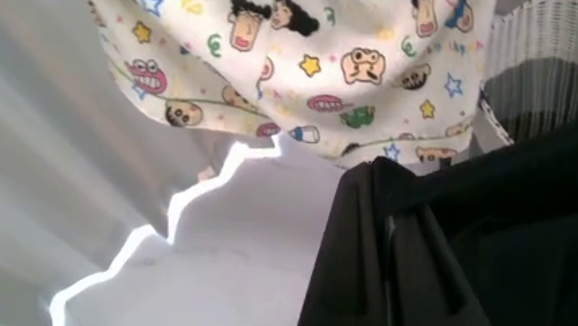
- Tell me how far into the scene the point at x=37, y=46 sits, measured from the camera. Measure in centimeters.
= 87.5
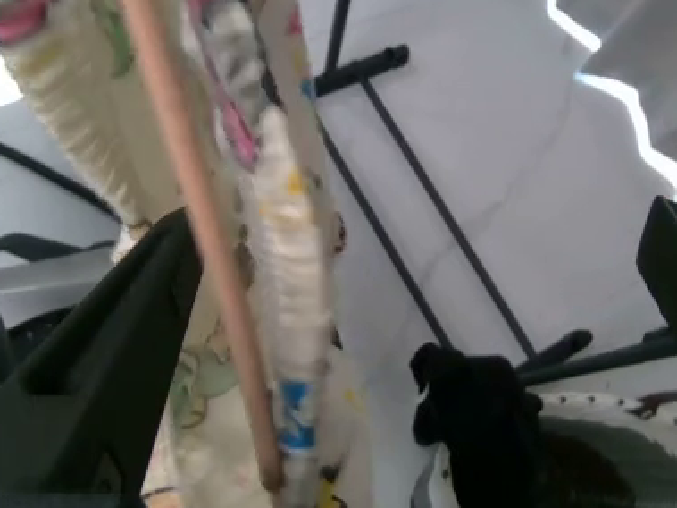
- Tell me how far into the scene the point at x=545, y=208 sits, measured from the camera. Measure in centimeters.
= 122.9
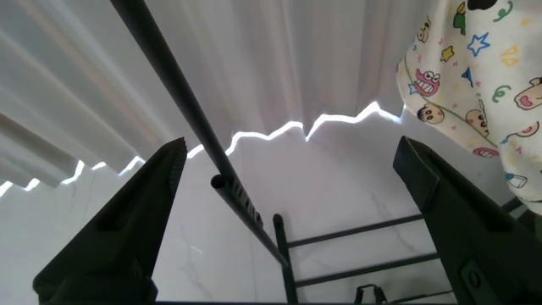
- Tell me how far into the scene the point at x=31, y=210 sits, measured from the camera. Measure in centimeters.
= 131.9
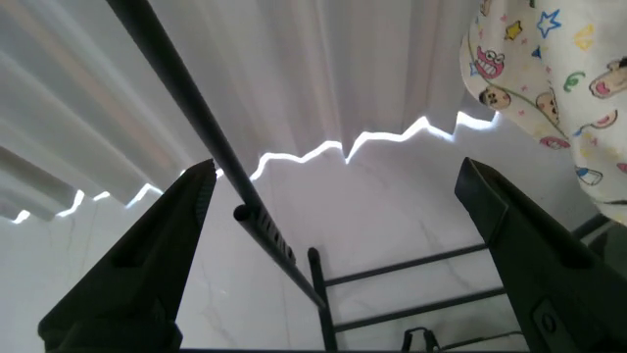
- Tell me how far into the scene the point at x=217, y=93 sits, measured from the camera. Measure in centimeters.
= 100.1
